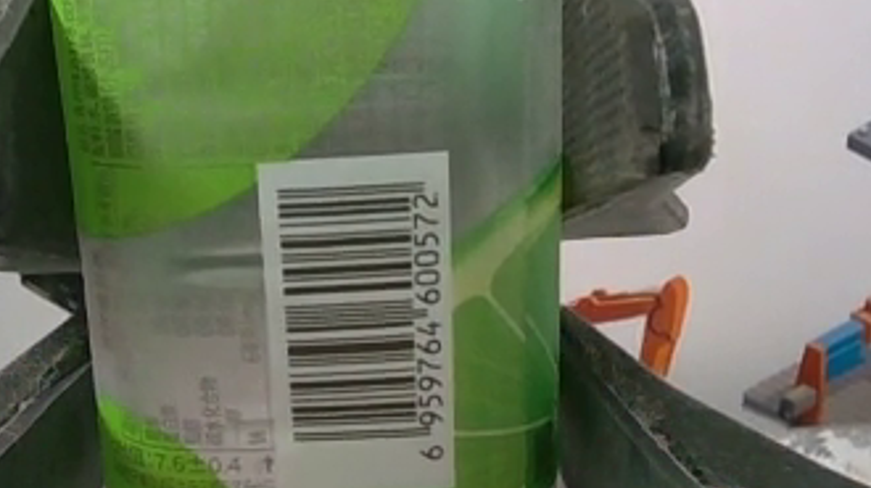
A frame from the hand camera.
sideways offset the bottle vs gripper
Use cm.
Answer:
Left 0.3 centimetres
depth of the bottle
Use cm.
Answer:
9.0 centimetres
